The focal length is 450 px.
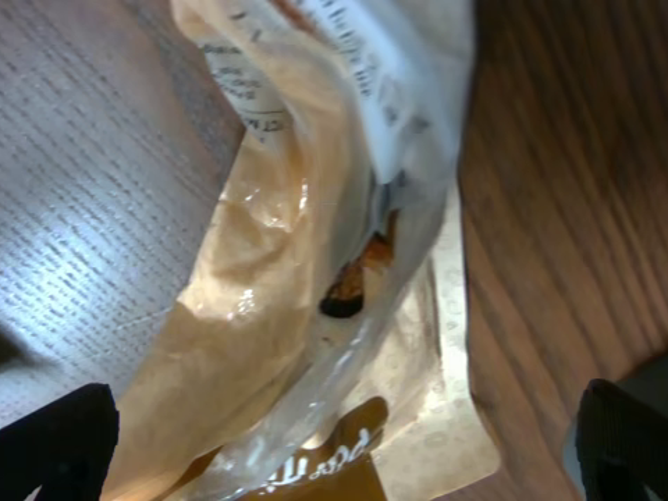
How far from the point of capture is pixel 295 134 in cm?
10.6

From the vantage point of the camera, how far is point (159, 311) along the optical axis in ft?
0.473

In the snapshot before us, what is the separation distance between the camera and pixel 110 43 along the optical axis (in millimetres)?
108

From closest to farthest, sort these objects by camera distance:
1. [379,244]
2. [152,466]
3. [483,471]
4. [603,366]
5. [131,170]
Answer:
[379,244] < [152,466] < [131,170] < [483,471] < [603,366]

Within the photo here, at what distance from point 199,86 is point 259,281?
0.174 ft

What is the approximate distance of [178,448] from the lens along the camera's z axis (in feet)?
0.332

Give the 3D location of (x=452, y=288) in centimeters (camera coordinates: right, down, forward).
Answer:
(3.9, 1.3, 15.1)

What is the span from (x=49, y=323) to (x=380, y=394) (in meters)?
0.107

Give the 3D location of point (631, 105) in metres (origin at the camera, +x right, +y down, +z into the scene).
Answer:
(0.087, -0.043, 0.134)

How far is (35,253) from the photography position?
0.425 ft

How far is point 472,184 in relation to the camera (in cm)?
13.8

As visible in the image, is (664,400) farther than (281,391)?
Yes

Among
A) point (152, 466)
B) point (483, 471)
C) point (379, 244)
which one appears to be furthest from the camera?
point (483, 471)

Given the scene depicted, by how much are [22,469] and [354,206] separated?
2.60 inches

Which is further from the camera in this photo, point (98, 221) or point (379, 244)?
point (98, 221)

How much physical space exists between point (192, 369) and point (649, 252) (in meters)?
0.156

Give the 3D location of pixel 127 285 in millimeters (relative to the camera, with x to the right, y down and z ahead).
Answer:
(-64, 11, 138)

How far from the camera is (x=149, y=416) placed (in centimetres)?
11.1

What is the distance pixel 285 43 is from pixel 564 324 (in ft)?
0.502

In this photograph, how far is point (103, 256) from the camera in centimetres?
13.3

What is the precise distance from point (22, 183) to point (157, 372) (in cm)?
6.4

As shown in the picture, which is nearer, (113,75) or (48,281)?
(113,75)

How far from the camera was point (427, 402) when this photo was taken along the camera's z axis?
170 millimetres
